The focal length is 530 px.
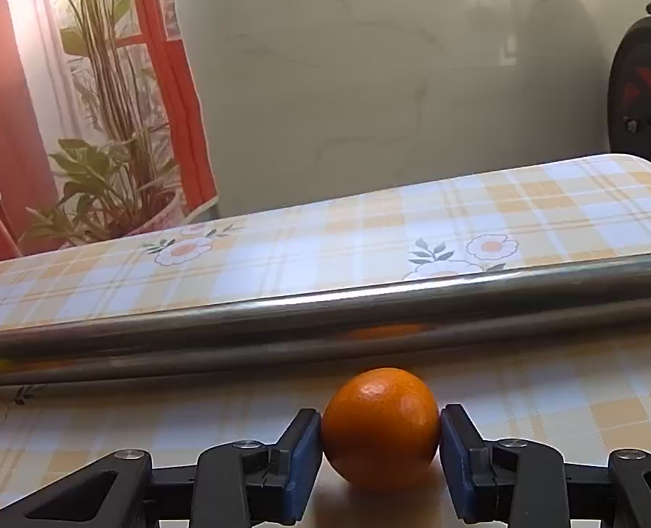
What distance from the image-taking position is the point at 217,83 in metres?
1.22

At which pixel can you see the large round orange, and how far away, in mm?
(381,428), 123 mm

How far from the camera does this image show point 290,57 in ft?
3.93

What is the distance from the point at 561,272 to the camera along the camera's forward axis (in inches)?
7.51

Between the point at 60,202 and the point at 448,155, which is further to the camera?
the point at 448,155

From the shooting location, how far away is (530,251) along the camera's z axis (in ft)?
0.85

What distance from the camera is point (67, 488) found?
2.99 inches

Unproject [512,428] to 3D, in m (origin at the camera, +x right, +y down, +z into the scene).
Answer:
(0.061, 0.054, 0.165)

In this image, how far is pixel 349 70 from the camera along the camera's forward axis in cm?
121.3

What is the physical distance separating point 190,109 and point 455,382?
1053 millimetres

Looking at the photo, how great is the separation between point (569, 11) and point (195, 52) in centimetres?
90.5

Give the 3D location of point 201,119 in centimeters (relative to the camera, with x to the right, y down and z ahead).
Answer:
(-27.7, -32.0, 114.4)

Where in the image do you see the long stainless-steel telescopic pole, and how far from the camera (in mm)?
(334, 313), 201 mm

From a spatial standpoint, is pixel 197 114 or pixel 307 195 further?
pixel 307 195

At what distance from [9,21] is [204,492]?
944 mm

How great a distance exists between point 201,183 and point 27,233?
0.43m

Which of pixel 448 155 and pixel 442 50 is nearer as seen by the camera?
pixel 442 50

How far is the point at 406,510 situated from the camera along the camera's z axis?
0.485 feet

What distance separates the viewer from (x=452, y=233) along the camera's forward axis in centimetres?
29.1
